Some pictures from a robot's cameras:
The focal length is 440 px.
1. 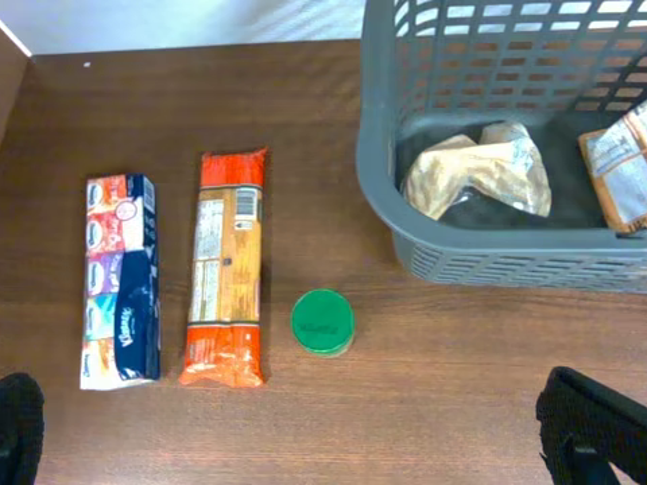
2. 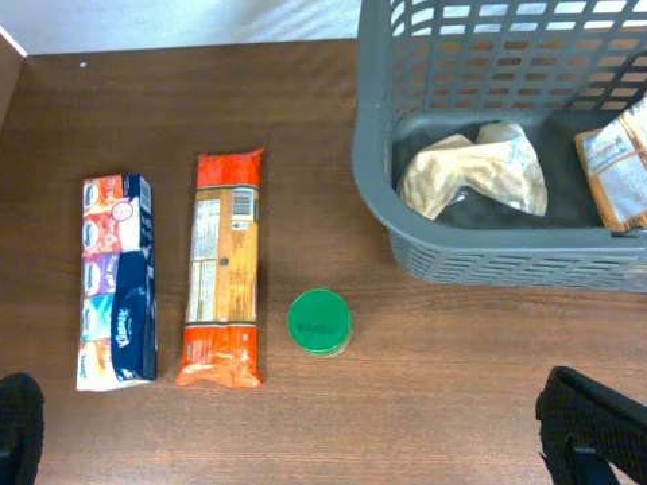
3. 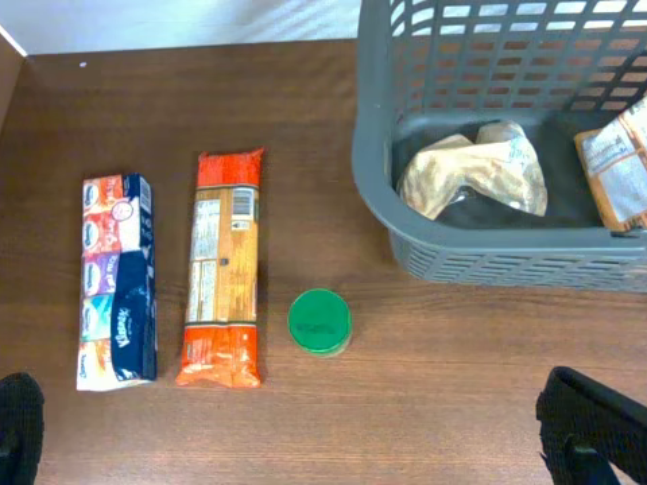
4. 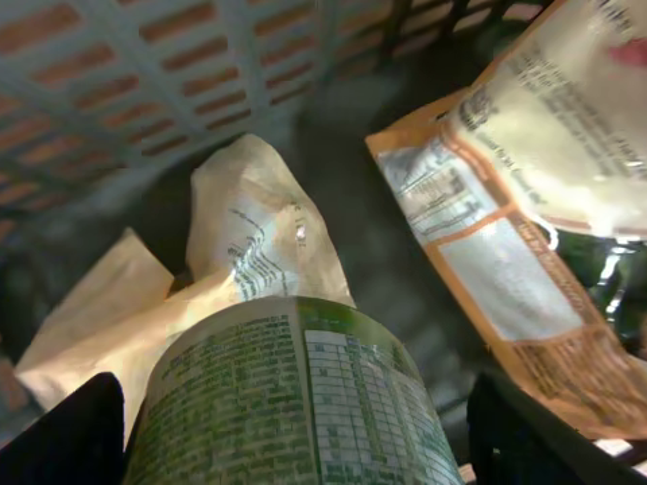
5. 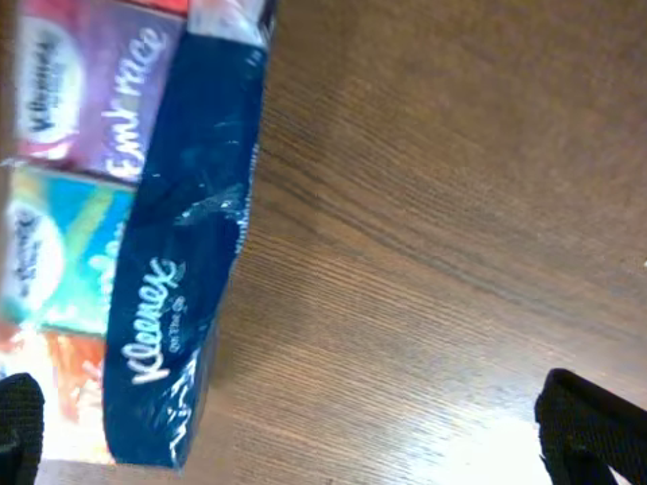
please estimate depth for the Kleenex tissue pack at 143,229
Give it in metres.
0.142 m
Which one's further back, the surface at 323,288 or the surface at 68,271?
the surface at 323,288
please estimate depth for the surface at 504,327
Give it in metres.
0.216 m
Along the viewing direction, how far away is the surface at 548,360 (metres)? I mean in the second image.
0.498 m
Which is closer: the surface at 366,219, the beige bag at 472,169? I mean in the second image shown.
the beige bag at 472,169
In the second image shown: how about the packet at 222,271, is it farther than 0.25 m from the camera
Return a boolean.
true
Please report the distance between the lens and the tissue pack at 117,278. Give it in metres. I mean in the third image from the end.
0.517 m
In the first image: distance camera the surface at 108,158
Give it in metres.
0.643 m
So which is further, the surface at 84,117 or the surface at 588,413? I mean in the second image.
the surface at 84,117
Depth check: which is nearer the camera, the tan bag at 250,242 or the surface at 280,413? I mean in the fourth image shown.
the surface at 280,413
